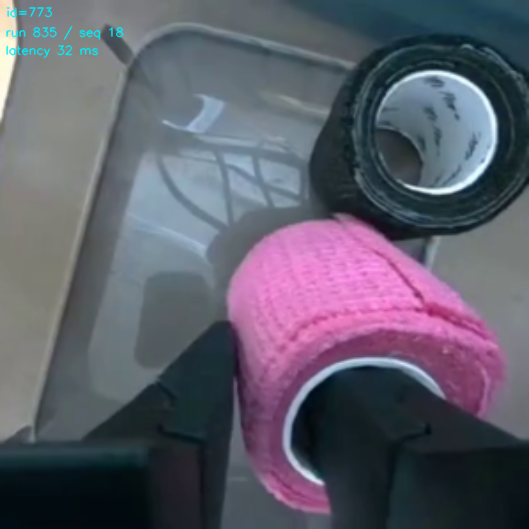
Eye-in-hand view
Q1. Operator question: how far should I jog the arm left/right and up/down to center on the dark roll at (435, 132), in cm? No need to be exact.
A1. Slide 5cm to the right and 4cm up.

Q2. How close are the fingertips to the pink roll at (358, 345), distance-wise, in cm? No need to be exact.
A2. Approximately 3cm.

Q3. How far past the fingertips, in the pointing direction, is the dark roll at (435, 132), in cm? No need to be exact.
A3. 4cm in the pointing direction.

